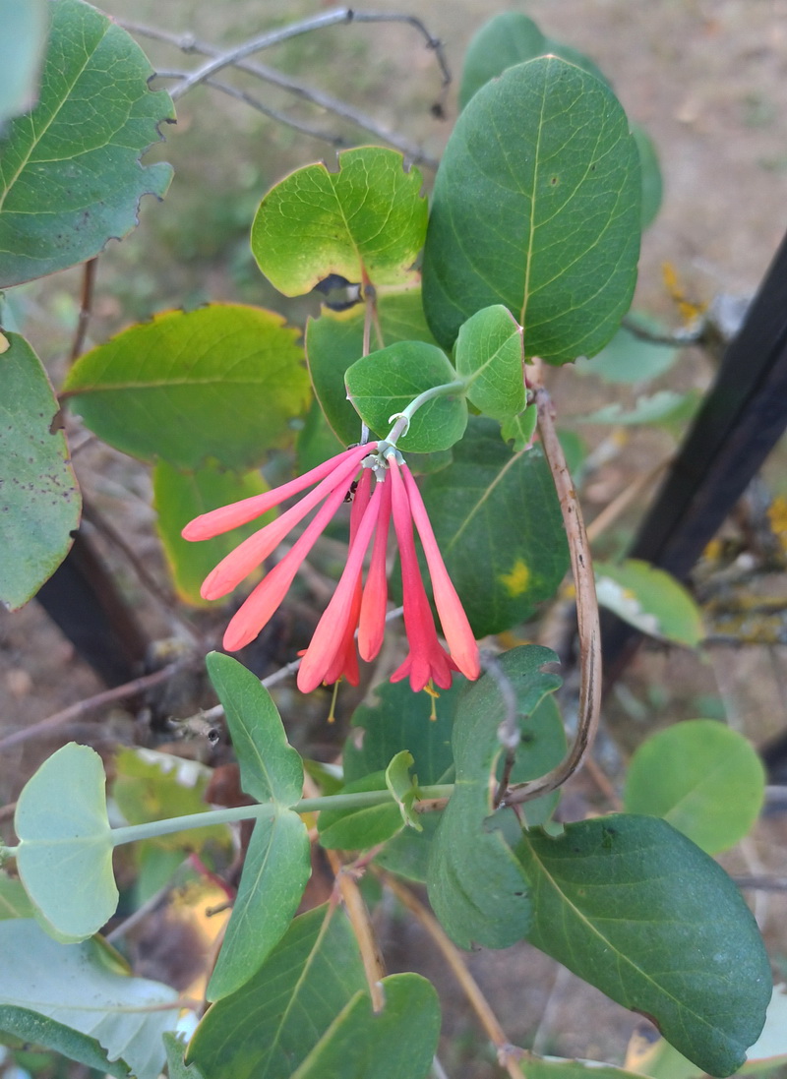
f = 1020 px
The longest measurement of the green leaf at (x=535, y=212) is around 62 millimetres.
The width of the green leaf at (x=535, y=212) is 43 millimetres.
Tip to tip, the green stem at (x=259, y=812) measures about 88 millimetres.
